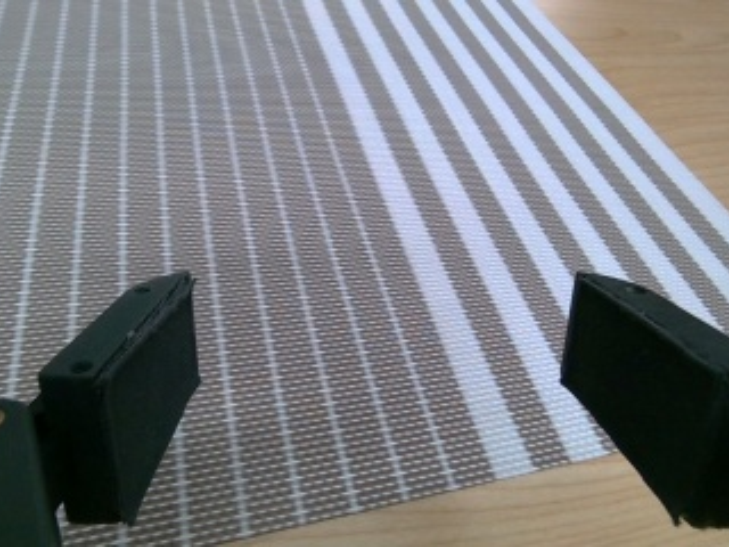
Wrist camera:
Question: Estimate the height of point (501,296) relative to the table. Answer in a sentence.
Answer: Its height is 0 mm.

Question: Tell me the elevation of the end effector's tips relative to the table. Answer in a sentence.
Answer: I'd estimate 31 mm.

